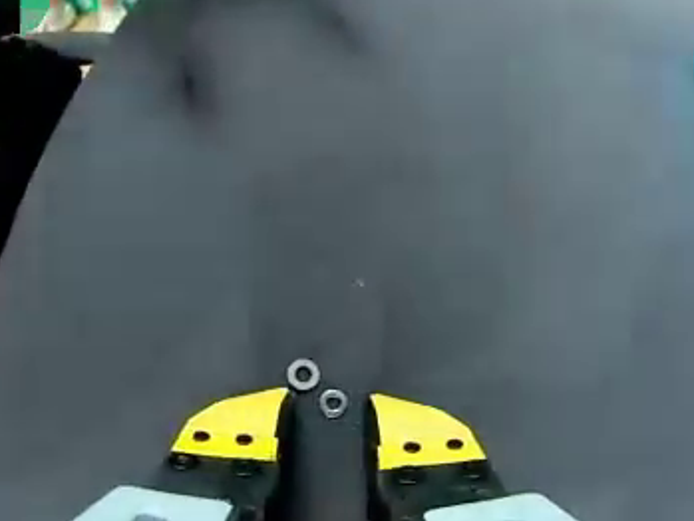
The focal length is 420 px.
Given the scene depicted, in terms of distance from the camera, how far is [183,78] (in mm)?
159

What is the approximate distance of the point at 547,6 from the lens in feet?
0.650

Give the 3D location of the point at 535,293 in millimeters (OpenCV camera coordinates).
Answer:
(69, 14, 143)

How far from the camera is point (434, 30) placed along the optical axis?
0.179m

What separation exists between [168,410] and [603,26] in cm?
30.3

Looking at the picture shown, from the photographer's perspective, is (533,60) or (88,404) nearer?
(88,404)

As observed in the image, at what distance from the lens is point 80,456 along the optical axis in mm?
111

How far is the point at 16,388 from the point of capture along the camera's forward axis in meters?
0.114

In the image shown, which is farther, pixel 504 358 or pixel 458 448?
pixel 504 358

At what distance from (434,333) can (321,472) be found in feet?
0.190

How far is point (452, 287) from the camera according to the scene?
0.463 ft

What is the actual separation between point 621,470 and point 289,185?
0.171 m

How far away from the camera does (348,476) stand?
12.0 centimetres

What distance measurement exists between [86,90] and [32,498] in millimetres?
174

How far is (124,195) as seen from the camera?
5.52 inches

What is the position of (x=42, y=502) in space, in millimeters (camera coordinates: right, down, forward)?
(-105, 93, 103)

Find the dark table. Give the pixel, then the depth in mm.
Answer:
[432,104], 164 mm

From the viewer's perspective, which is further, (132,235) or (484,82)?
(484,82)
